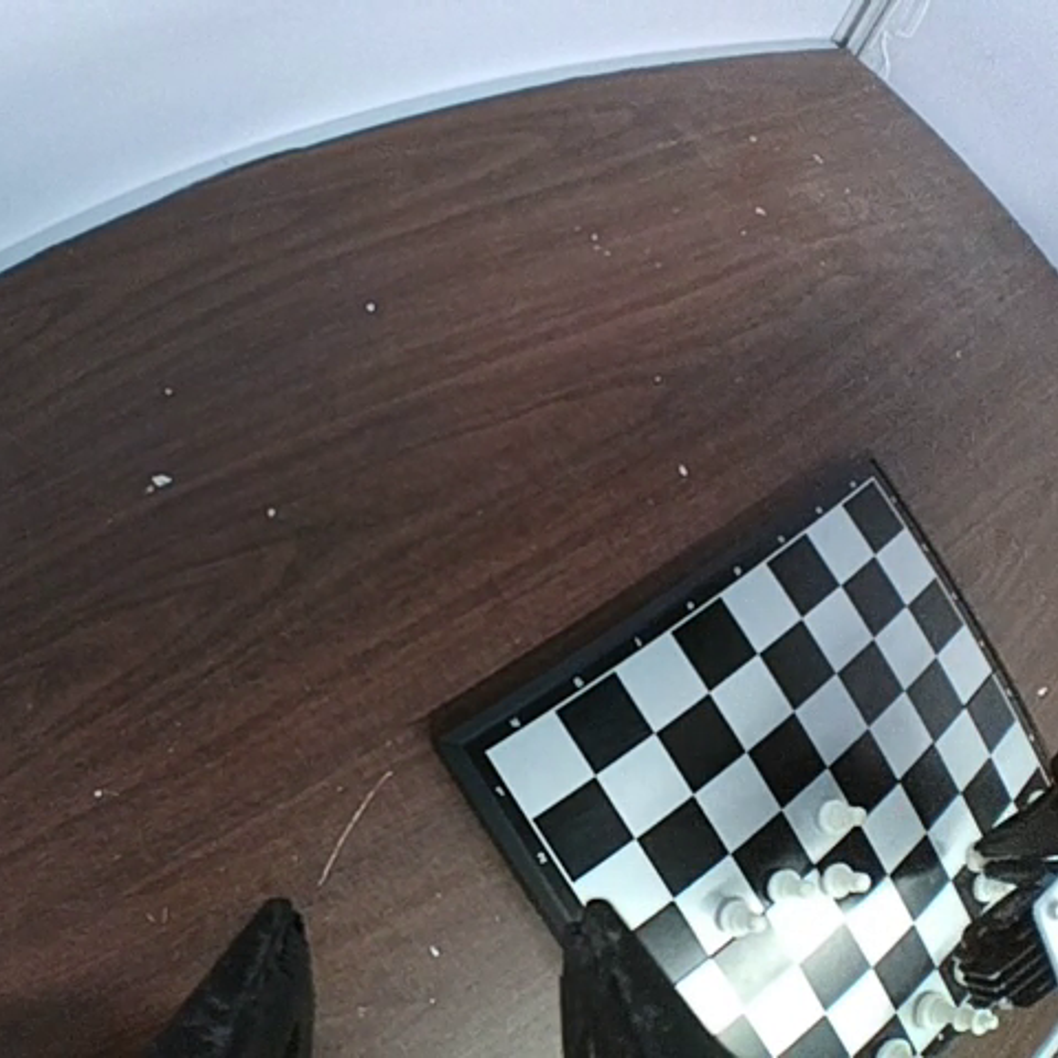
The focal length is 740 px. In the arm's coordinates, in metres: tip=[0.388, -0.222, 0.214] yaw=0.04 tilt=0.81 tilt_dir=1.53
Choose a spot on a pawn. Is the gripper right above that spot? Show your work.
Pawn: at (735, 915)
Spot straight below the gripper: (391, 870)
Offset right in the picture ≈ 0.143 m
Offset up in the picture ≈ -0.026 m
Picture right, in the arm's axes = (cos(yaw), sin(yaw)) = (cos(0.04), sin(0.04)) = (0.999, 0.040)
Picture up, in the arm's axes = (-sin(yaw), cos(yaw)) = (-0.040, 0.999)
Move = offset right × picture right + offset up × picture up = 0.143 × (0.999, 0.040) + (-0.026) × (-0.040, 0.999) = (0.144, -0.020) m
Goal = tip + move = (0.388, -0.222) + (0.144, -0.020) = (0.532, -0.242) m
Length of the move = √(0.144² + (-0.020)²) = 0.145 m
Lined up (within 0.02 m)? 0.145 ≥ 0.02, so no
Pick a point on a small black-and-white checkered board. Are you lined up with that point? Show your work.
Small black-and-white checkered board: at (657, 776)
Spot straight below the gripper: (391, 870)
Offset right in the picture ≈ 0.109 m
Offset up in the picture ≈ 0.037 m
Picture right, in the arm's axes = (cos(yaw), sin(yaw)) = (cos(0.04), sin(0.04)) = (0.999, 0.040)
Picture up, in the arm's axes = (-sin(yaw), cos(yaw)) = (-0.040, 0.999)
Move = offset right × picture right + offset up × picture up = 0.109 × (0.999, 0.040) + 0.037 × (-0.040, 0.999) = (0.107, 0.041) m
Goal = tip + move = (0.388, -0.222) + (0.107, 0.041) = (0.495, -0.181) m
Length of the move = √(0.107² + 0.041²) = 0.115 m
Lined up (within 0.02 m)? 0.115 ≥ 0.02, so no
